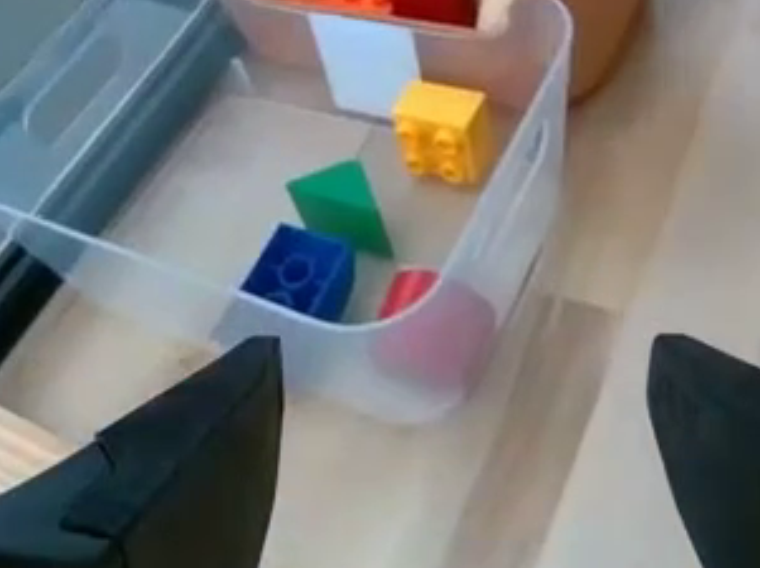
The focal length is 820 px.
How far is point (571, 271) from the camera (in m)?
0.300
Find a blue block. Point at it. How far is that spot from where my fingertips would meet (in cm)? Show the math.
Where the fingertips would meet: at (464, 377), depth: about 11.0 cm
Blue block: at (299, 276), depth: about 29.8 cm
Ahead = object depth - fingertip depth = 29.8 - 11.0 = 18.8 cm
Right of the fingertips: about -4.3 cm
Down from the fingertips: about -0.4 cm
Distance = sqrt(ahead^2 + right^2 + down^2) = sqrt(18.8^2 + (-4.3)^2 + (-0.4)^2) = 19.3 cm
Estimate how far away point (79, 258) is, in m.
0.286
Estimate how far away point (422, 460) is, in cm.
27.0
